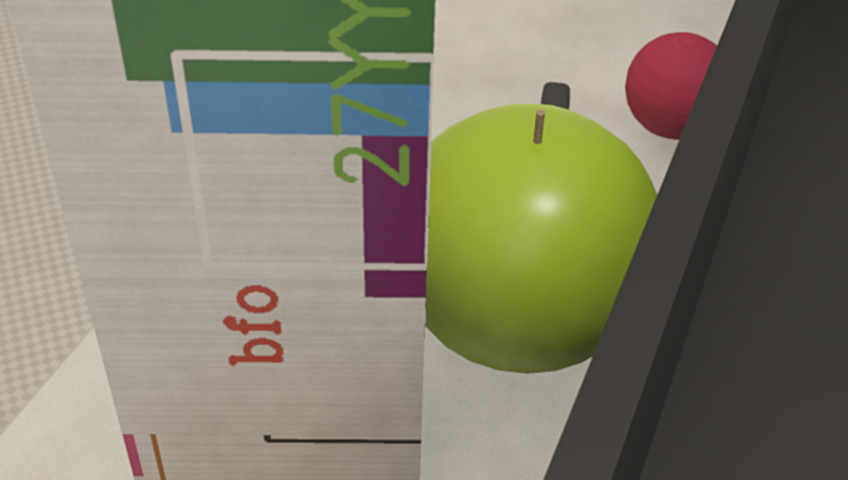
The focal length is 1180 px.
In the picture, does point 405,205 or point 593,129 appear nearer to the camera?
point 405,205

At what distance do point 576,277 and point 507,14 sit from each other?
217 mm

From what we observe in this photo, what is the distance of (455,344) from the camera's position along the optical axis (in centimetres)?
34.0

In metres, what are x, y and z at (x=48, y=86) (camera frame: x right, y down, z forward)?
(-0.062, -0.025, 0.194)

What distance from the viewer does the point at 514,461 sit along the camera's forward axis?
342 millimetres

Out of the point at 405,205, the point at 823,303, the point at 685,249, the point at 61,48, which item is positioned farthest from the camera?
the point at 823,303

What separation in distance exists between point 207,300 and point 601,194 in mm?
131

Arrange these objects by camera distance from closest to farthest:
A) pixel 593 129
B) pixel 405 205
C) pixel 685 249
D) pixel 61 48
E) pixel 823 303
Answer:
pixel 61 48, pixel 405 205, pixel 685 249, pixel 593 129, pixel 823 303

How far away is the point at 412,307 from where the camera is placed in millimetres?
232

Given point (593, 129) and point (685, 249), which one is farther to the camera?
point (593, 129)

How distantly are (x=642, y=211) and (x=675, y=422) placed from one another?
2.63 inches

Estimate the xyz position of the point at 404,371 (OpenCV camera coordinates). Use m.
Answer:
(-0.004, 0.027, 0.246)

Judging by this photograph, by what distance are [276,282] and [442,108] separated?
242 mm

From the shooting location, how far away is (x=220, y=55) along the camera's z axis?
0.190 m

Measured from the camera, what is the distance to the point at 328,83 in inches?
7.62

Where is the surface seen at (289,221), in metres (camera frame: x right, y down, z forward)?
(-0.025, -0.003, 0.215)

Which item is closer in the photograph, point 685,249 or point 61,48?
point 61,48

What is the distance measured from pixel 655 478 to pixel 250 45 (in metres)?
0.200

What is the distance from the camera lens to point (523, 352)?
0.330 metres

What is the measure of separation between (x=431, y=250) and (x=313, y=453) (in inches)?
3.16

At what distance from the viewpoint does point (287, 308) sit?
0.232 meters

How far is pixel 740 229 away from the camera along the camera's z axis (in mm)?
410

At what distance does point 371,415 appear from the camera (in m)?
0.256
